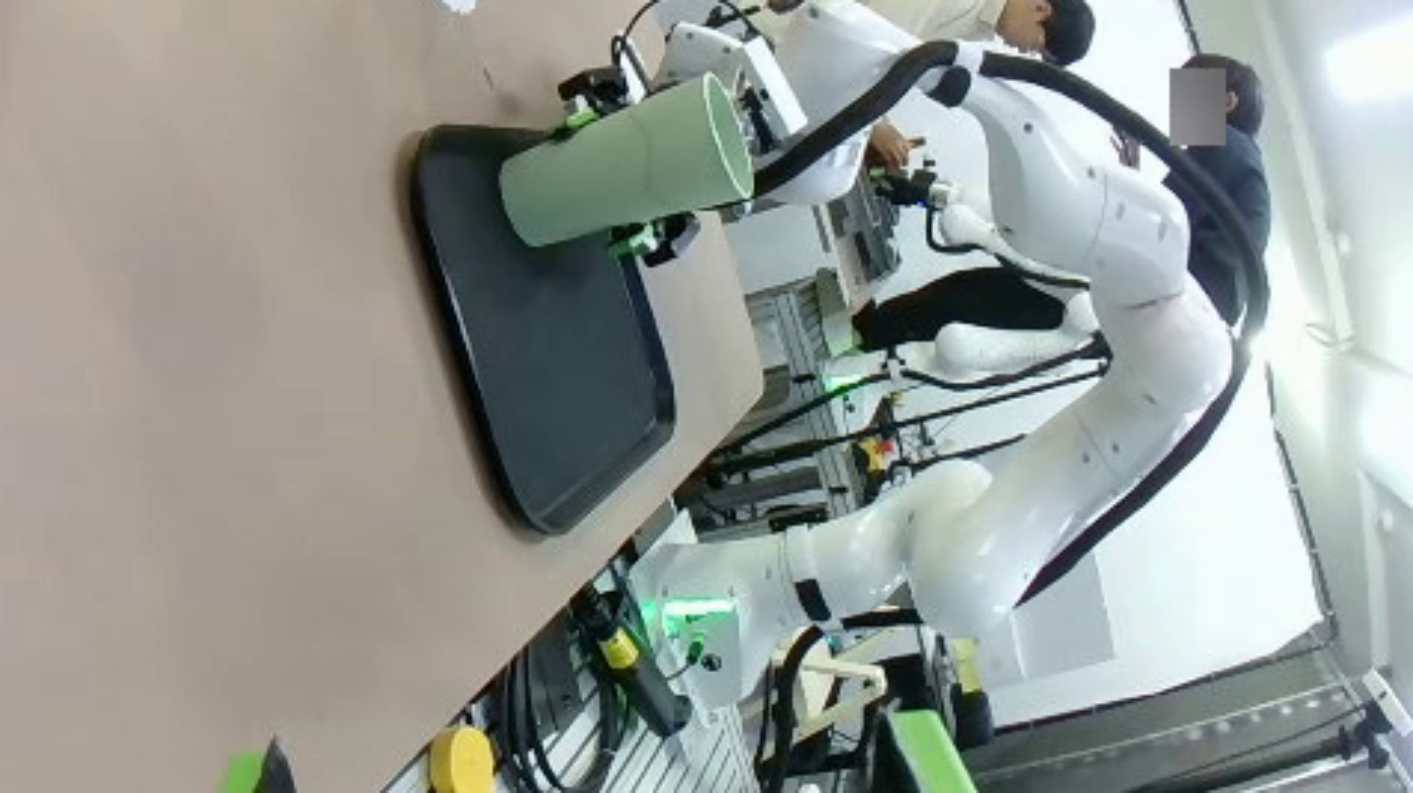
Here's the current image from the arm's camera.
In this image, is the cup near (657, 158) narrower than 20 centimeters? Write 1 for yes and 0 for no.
1
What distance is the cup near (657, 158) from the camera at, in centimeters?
66.0 centimeters.
